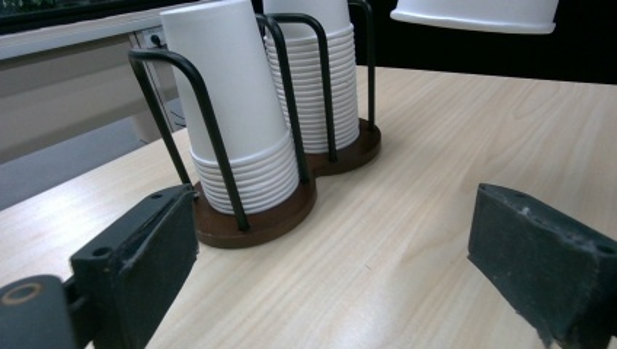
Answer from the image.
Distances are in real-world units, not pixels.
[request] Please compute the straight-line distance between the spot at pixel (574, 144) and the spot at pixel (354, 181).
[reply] 7.6in
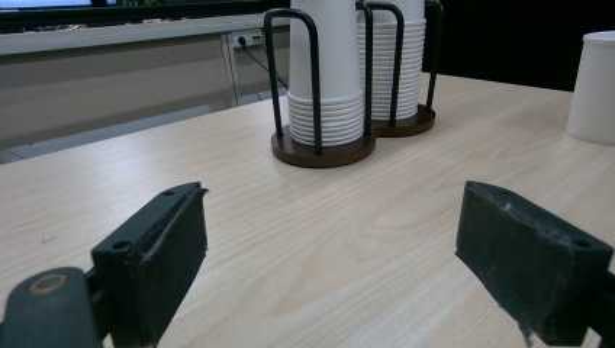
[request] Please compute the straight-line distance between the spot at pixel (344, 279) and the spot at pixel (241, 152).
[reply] 7.7in
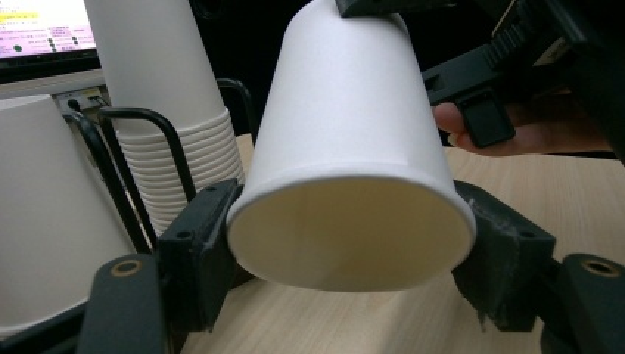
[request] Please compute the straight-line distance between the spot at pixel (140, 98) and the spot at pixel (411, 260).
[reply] 6.9in
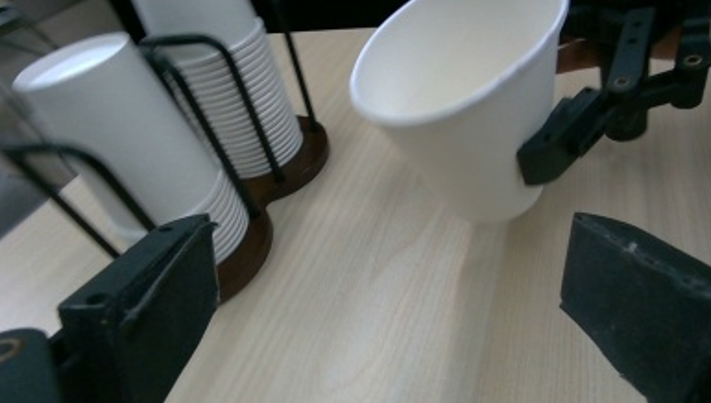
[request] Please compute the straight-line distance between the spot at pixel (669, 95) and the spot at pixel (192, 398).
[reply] 10.3in
